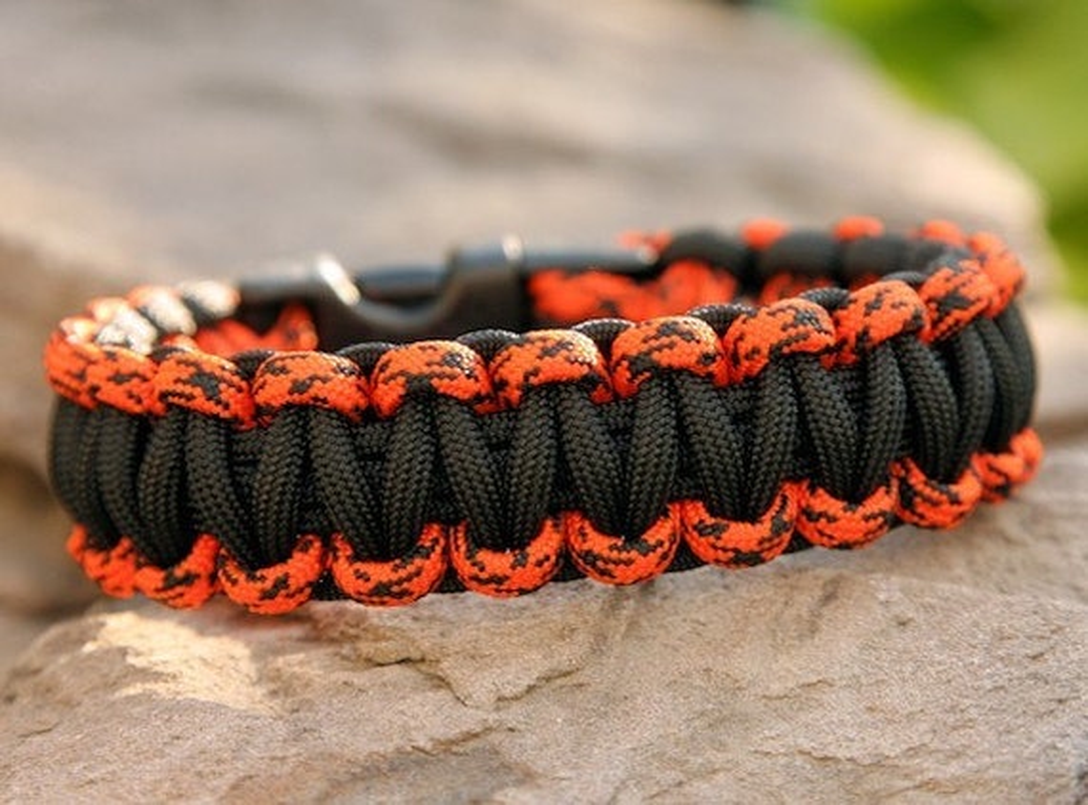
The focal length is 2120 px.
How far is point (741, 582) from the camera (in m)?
0.175
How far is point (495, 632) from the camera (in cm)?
17.1
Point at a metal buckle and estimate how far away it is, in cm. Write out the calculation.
Location: (426, 290)
Opposite edges: (243, 309), (655, 264)
Size in pixels = sqrt((655 - 243)**2 + (309 - 264)**2) = 414 px
True size ~ 4.0 cm
Distance from the camera = focal length * true size / size in pixels = 2120 * 4.0 / 414 = 20.5 cm
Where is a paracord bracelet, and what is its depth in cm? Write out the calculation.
Location: (543, 416)
Opposite edges: (54, 462), (1031, 371)
Size in pixels = sqrt((1031 - 54)**2 + (462 - 371)**2) = 981 px
True size ~ 7.9 cm
Distance from the camera = focal length * true size / size in pixels = 2120 * 7.9 / 981 = 17.1 cm
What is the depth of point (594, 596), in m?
0.174
